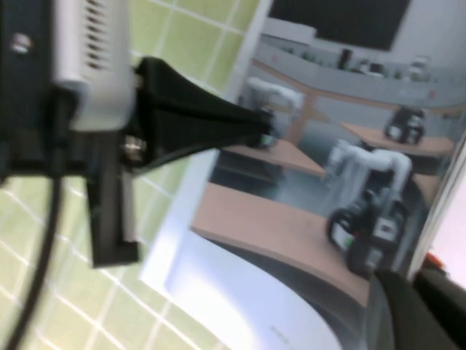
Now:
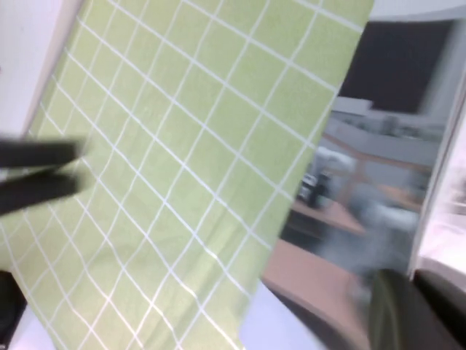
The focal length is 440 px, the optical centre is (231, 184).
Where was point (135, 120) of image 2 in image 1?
out of view
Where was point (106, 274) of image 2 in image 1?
out of view
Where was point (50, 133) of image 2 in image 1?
out of view
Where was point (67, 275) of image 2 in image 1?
out of view
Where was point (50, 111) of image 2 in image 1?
out of view
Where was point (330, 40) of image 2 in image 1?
out of view
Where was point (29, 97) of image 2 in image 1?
out of view
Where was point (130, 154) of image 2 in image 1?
out of view
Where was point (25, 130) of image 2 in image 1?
out of view
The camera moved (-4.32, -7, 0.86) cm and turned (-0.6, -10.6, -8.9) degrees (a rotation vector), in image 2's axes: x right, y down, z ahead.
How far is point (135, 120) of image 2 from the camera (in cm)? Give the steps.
In image 1: out of view, so can't triangulate
Depth by eye: about 44.6 cm
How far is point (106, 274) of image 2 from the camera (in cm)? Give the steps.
In image 1: out of view, so can't triangulate
Depth by eye: about 43.9 cm
